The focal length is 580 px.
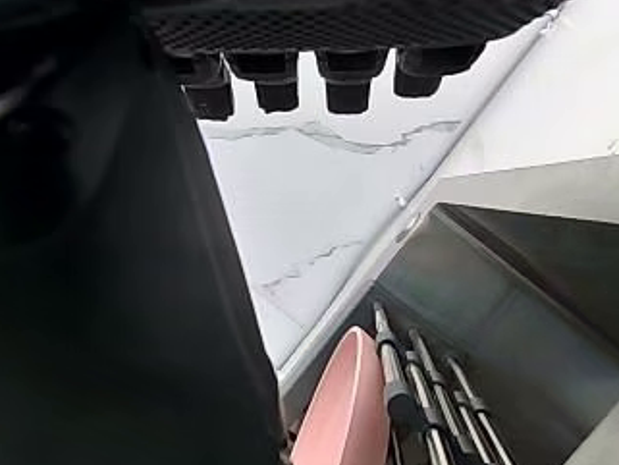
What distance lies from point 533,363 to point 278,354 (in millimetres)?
262

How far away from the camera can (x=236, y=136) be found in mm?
565

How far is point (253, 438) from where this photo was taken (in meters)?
0.068

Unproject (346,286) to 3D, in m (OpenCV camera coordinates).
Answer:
(0.034, 0.051, 0.553)

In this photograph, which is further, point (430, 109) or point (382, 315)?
point (430, 109)

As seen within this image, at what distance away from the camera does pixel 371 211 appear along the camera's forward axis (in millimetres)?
558

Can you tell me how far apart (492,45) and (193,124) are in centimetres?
54.0

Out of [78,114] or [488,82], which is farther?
[488,82]

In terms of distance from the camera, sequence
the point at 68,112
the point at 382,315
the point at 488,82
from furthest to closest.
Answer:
the point at 488,82 > the point at 382,315 > the point at 68,112

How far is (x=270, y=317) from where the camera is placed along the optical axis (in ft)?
1.881

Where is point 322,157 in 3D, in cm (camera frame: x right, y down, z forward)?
(1.3, -7.3, 55.9)

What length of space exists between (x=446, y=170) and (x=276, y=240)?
0.175 m

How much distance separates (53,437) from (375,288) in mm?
347

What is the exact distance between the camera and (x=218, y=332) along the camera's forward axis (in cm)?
6.3

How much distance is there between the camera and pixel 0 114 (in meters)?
0.045

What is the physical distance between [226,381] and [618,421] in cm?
7.7

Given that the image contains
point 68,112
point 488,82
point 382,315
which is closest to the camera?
point 68,112

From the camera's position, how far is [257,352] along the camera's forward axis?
0.075 metres

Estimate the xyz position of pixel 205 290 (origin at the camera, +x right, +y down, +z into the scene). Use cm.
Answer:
(-1.1, 0.6, 6.1)

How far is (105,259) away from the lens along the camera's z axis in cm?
5.2

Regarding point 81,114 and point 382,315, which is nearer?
point 81,114

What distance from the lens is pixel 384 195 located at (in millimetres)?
556

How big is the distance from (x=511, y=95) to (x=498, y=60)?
0.045 m
